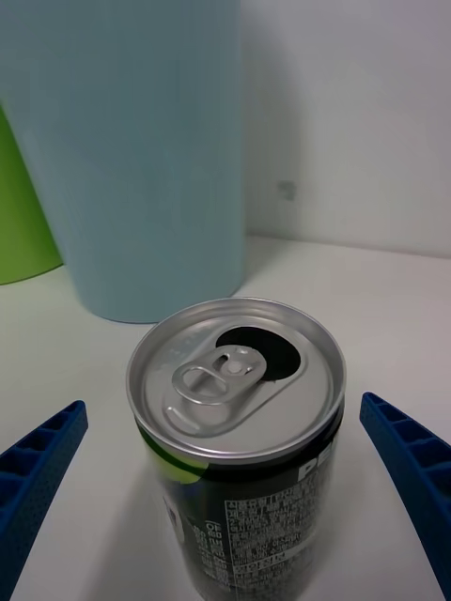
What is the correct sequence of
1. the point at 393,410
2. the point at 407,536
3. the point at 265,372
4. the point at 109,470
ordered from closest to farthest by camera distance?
the point at 265,372, the point at 393,410, the point at 407,536, the point at 109,470

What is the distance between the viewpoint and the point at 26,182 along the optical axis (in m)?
0.30

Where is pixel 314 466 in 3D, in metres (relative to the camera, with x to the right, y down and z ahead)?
(0.020, 0.036, 0.080)

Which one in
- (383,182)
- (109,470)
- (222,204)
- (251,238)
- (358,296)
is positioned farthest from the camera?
(251,238)

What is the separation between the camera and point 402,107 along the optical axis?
0.28 meters

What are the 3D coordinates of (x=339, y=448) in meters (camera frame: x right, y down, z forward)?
(0.058, 0.072, 0.181)

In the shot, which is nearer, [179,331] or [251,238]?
[179,331]

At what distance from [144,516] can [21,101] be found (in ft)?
0.72

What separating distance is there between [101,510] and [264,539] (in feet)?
0.33

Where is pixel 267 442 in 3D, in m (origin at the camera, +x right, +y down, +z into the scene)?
(0.009, 0.028, 0.075)

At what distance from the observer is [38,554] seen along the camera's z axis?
15.1 cm

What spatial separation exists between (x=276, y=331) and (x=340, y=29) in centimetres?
27.1

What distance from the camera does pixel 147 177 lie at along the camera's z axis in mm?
214

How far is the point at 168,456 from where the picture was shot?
0.256ft

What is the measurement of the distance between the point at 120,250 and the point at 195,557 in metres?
0.18

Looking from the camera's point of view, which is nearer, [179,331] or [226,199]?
[179,331]

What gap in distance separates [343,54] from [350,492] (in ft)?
0.96

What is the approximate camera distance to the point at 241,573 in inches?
4.04

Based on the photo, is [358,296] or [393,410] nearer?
[393,410]

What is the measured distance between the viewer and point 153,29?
17.4 cm

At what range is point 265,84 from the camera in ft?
0.99

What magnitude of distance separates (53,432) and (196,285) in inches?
6.40

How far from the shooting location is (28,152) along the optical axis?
0.719ft
